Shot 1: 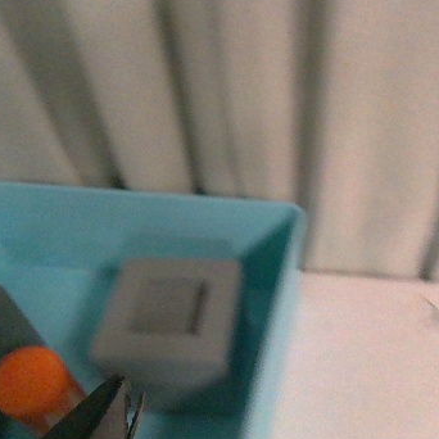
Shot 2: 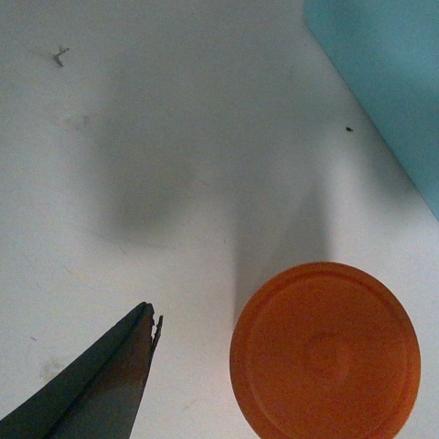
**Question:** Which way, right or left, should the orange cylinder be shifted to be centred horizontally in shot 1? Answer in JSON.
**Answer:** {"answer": "right"}

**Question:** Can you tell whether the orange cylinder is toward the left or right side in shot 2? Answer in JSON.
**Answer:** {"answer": "right"}

